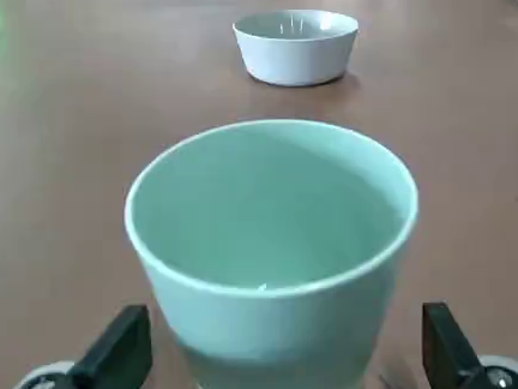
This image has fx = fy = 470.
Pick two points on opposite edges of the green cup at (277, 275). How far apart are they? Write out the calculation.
Actual size ≈ 6.0 cm
Edge pixels: (146, 275), (395, 275)
Size in pixels = 395 − 146 = 249 px
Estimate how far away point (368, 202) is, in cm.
14.9
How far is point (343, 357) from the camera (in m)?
0.12
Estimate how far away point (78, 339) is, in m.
0.18
